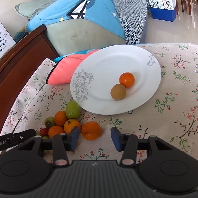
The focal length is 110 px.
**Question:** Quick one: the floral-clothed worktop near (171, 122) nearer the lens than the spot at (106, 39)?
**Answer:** Yes.

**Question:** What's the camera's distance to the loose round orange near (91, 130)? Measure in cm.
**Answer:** 17.0 cm.

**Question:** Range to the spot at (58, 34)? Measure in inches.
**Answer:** 15.7 in.

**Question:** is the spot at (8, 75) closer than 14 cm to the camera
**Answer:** No.

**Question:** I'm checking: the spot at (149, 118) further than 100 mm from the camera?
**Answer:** Yes.

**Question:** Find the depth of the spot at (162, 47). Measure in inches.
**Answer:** 10.5 in.

